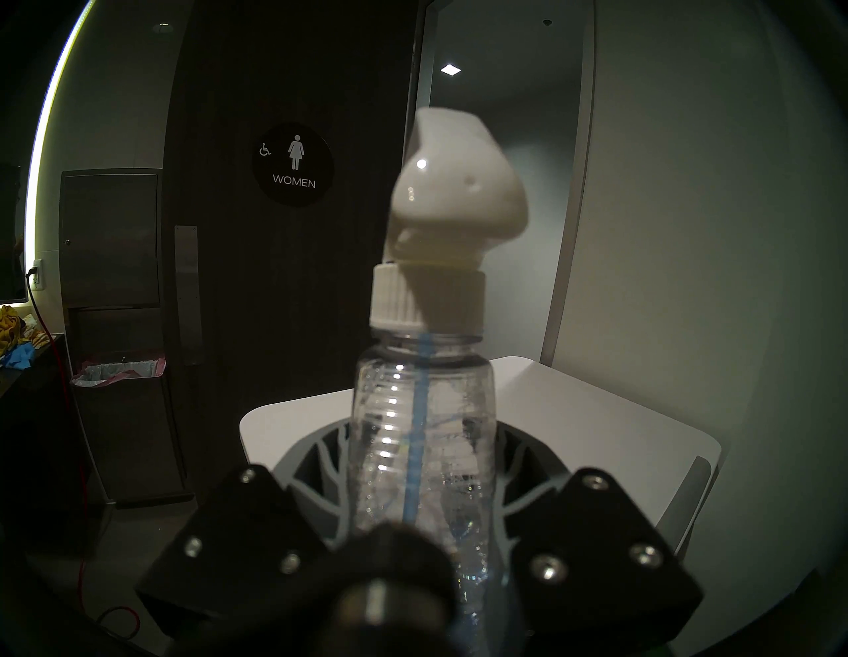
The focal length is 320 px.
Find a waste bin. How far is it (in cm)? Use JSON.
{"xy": [122, 398], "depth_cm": 112.8}
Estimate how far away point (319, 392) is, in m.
1.436
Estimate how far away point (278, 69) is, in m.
0.986
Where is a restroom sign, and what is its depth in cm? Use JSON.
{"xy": [292, 160], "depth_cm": 111.4}
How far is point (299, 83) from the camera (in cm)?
104.3
